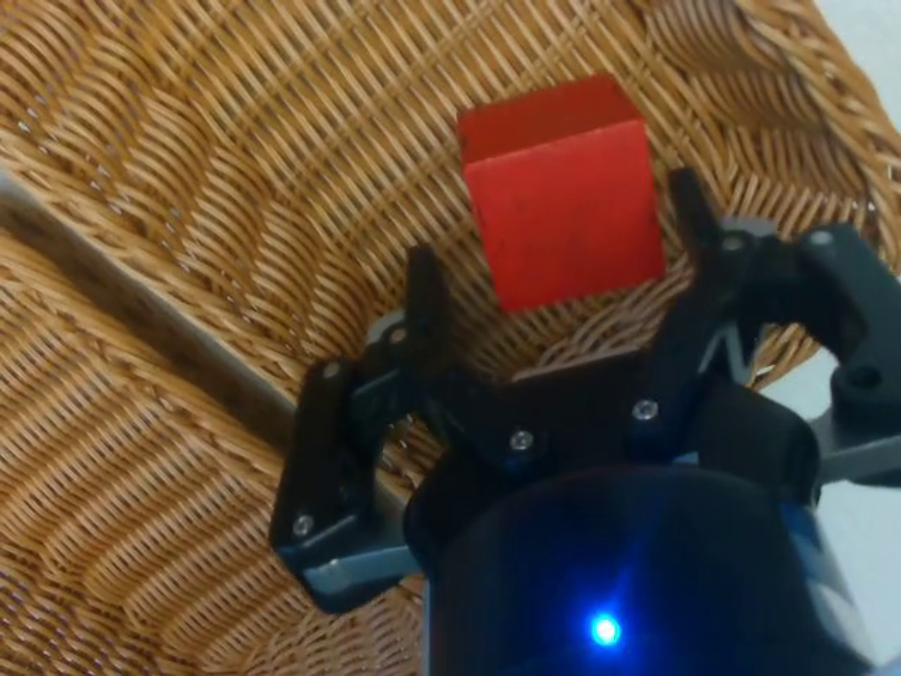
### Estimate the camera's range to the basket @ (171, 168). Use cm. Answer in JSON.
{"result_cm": 26.6}

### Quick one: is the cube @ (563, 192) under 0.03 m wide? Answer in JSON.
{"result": false}

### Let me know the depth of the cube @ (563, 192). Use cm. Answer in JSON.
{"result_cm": 23.5}

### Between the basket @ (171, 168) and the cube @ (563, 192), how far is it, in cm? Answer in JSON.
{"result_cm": 12.2}

